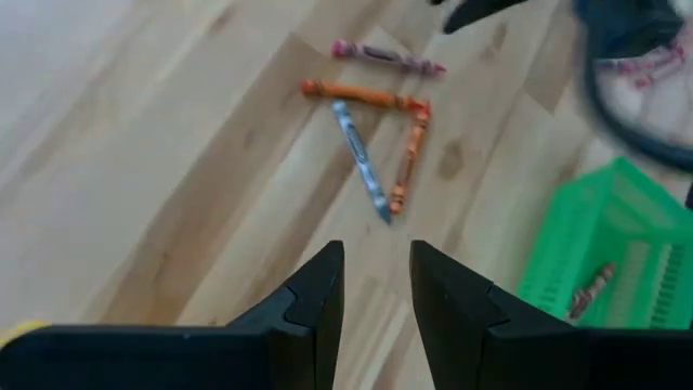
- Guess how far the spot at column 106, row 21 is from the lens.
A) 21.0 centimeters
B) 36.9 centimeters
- A
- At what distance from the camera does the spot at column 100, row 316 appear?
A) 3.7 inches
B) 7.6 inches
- B
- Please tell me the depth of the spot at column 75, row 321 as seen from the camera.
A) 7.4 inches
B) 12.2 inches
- A
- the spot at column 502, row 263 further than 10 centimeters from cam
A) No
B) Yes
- B
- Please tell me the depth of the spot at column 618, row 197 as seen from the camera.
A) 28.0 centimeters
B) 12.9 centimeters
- A
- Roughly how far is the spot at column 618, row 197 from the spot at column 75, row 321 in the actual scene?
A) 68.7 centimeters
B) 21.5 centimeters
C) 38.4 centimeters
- C
